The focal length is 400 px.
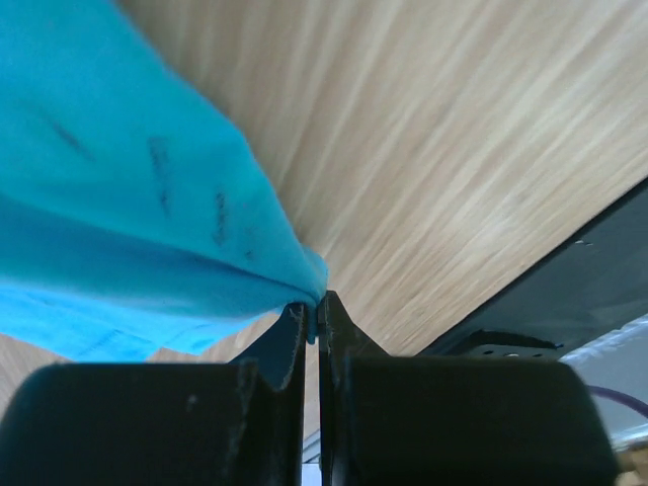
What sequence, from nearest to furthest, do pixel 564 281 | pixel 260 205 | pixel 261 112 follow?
pixel 261 112 < pixel 260 205 < pixel 564 281

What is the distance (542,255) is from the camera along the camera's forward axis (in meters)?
0.18

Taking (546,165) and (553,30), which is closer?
(553,30)

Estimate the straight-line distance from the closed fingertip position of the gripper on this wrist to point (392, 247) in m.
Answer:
0.04

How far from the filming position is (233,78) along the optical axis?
0.326 feet

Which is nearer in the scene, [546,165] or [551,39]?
[551,39]

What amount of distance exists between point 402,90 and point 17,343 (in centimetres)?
21.8

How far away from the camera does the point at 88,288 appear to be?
141 millimetres

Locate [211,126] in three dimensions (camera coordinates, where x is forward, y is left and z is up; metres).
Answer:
(0.108, 0.031, 0.032)

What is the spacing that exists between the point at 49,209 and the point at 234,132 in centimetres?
6.6

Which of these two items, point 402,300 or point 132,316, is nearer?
point 132,316

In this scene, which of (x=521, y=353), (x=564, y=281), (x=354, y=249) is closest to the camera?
(x=354, y=249)

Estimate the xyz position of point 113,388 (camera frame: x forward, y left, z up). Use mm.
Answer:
(32, 17, -12)

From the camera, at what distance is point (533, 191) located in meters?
0.15

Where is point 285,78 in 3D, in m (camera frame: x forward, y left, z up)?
(0.101, 0.010, 0.042)

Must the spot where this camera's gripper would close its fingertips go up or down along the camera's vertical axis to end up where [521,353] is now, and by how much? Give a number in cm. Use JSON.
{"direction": "down", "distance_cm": 5.5}

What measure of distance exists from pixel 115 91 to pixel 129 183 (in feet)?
0.10

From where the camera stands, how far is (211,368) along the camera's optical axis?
0.111 feet

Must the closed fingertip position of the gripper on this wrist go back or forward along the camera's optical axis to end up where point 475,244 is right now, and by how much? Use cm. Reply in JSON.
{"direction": "forward", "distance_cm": 2.0}

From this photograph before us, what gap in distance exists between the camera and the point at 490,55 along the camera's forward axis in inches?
3.98

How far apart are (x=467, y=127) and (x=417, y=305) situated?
0.11 metres

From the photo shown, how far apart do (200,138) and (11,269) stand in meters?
0.08

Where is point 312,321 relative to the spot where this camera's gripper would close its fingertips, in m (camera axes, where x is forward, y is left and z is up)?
(-0.042, 0.000, -0.002)

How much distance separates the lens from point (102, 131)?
0.11 m

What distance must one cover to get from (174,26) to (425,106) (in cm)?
6.7

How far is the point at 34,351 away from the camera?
8.14 inches

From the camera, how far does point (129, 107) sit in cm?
10.3
